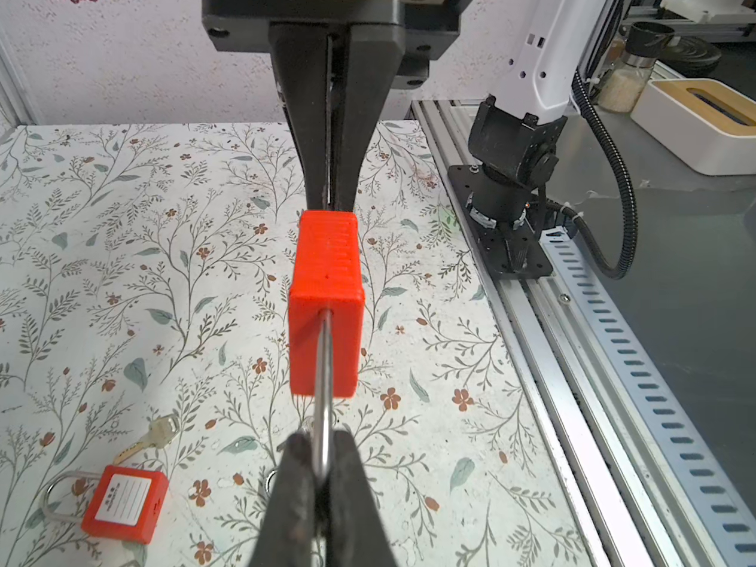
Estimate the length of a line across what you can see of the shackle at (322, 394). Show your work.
Real size: about 3.9 cm
Edges: (319, 486), (326, 309)
Size in the image = sqrt((326 - 319)^2 + (486 - 309)^2) = 177 px
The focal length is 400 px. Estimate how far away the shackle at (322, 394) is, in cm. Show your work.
Distance = focal length * real size / size in the image = 400 * 3.9 / 177 = 8.8 cm
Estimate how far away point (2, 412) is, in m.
0.351
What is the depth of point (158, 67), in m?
0.715
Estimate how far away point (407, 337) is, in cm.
40.1
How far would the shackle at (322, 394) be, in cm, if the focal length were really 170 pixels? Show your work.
Distance = focal length * real size / size in the image = 170 * 3.9 / 177 = 3.7 cm
